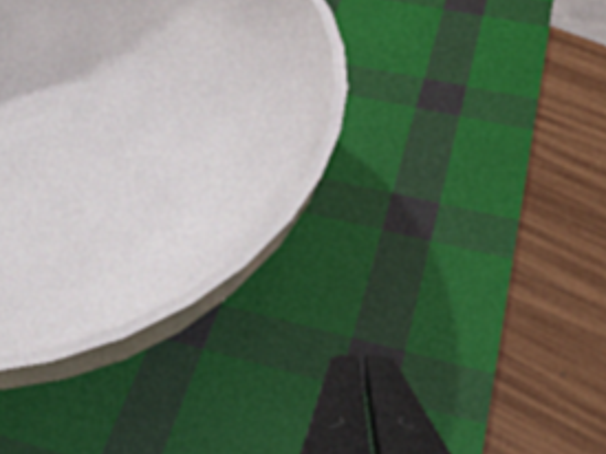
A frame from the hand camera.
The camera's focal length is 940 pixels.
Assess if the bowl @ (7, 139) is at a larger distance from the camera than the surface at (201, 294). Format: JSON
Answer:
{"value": true}
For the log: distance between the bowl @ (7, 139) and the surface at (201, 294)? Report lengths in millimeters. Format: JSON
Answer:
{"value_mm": 125}
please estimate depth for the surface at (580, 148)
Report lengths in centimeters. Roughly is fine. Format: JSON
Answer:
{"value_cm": 30}
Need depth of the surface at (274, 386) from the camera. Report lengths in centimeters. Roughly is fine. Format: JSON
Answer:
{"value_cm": 25}
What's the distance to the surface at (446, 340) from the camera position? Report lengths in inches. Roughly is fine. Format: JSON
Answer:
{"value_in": 10}
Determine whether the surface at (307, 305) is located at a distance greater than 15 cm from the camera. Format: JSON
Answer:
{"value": true}
